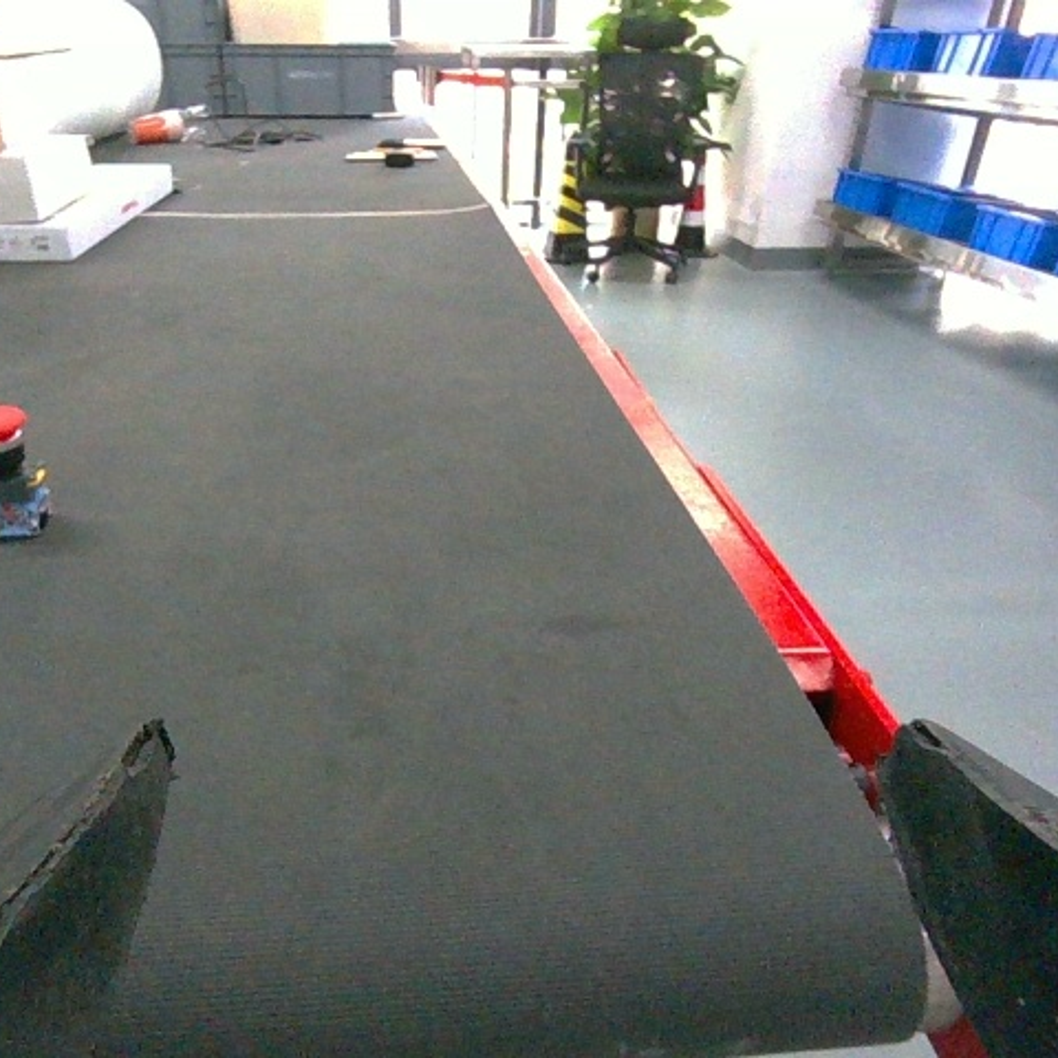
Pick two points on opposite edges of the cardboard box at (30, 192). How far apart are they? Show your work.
Real size ≈ 9.9 cm
Opposite edges: (17, 146), (38, 218)
Apparent size = √((38 - 17)² + (218 - 146)²) = 75 px
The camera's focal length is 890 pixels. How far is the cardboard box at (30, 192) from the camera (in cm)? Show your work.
Distance = focal length × real size / apparent size = 890 × 9.9 / 75 = 117.5 cm
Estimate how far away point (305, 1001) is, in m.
0.323
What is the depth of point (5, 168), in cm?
113.9
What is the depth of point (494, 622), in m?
0.496
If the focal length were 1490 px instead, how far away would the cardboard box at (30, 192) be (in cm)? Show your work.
Distance = focal length × real size / apparent size = 1490 × 9.9 / 75 = 196.7 cm
